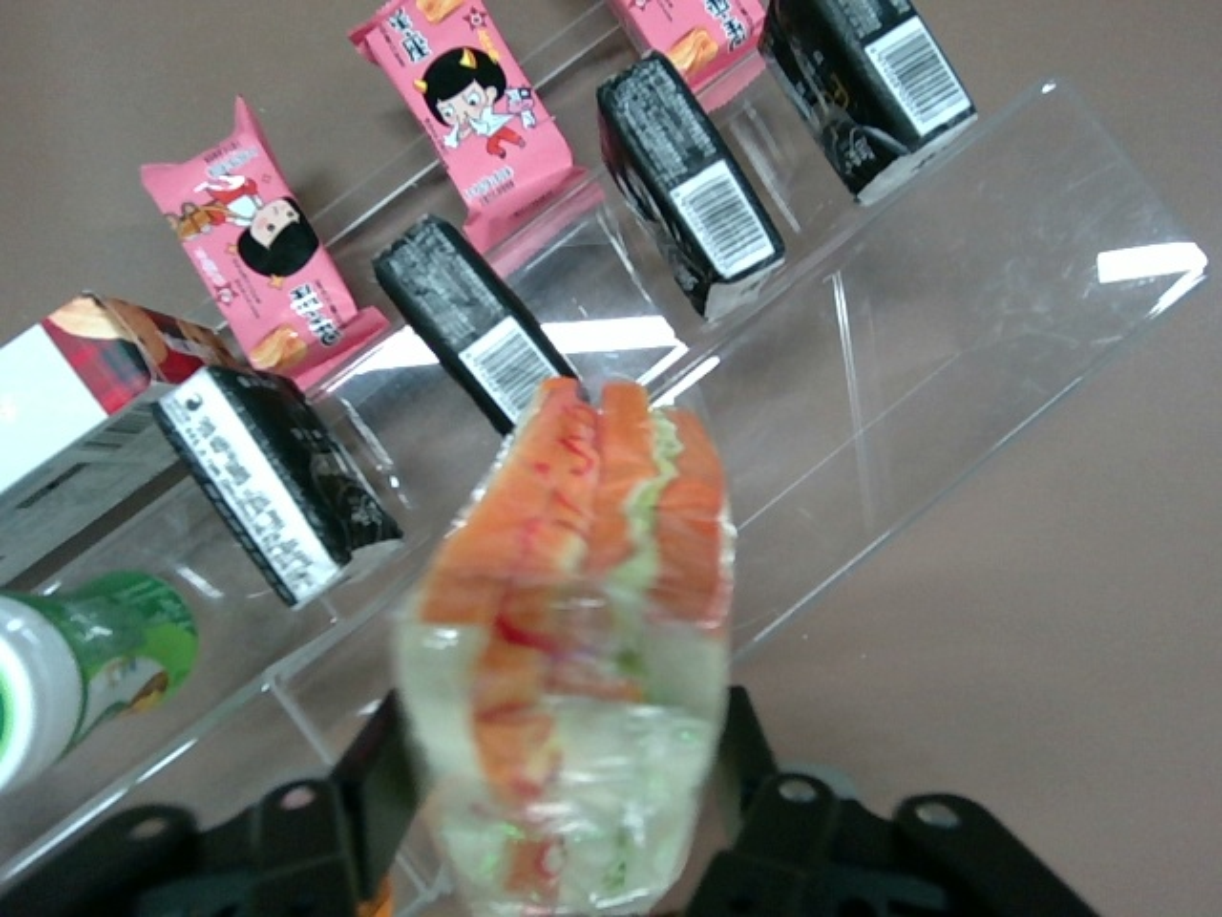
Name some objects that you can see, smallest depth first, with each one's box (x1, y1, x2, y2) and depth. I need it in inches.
1. green bottle: [0, 573, 199, 793]; 7.8 in
2. black snack box: [153, 367, 403, 606]; 8.4 in
3. black snack box: [374, 216, 577, 434]; 8.5 in
4. black snack box: [598, 53, 785, 319]; 8.5 in
5. black snack box: [760, 0, 976, 203]; 8.7 in
6. red and white box: [0, 294, 239, 585]; 9.6 in
7. pink snack packet: [141, 97, 390, 392]; 11.5 in
8. pink snack packet: [349, 0, 584, 252]; 11.5 in
9. pink snack packet: [607, 0, 766, 111]; 11.7 in
10. clear acrylic display shelf: [0, 4, 1205, 886]; 14.2 in

